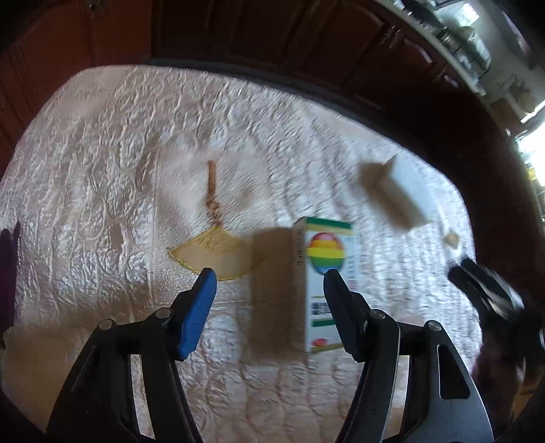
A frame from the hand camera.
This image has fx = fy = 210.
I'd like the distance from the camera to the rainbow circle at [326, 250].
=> I'd say 15.7 cm.
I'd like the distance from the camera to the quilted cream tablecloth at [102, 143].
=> I'd say 15.1 cm.
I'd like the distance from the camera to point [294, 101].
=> I'd say 24.3 cm.
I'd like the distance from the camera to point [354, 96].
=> I'd say 108.7 cm.
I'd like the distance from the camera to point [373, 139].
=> I'd say 27.6 cm.
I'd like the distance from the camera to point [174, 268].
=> I'd say 14.5 cm.
